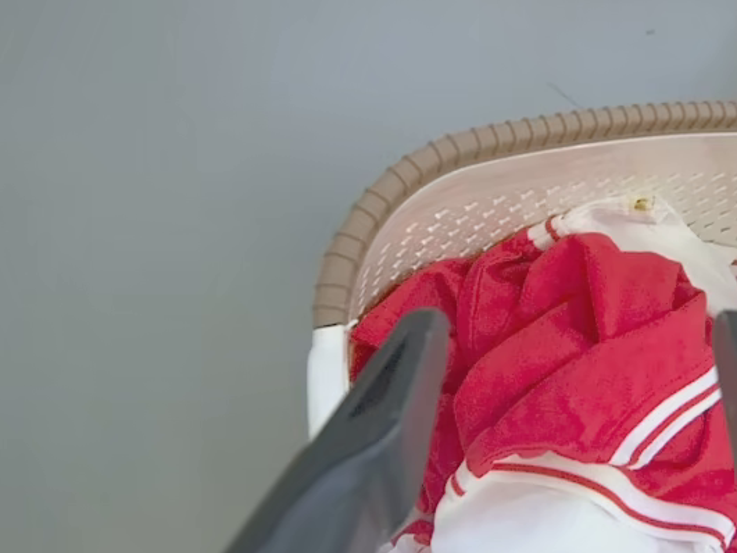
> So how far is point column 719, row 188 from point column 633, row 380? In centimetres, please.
Roughly 10.5 centimetres in a straight line.
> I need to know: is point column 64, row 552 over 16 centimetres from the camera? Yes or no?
Yes
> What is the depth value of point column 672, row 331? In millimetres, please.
Depth: 246 millimetres.
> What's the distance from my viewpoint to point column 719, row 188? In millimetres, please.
Roughly 277 millimetres.
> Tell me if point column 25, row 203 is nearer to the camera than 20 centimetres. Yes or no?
No
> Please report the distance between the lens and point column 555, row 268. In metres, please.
Looks like 0.267 metres.
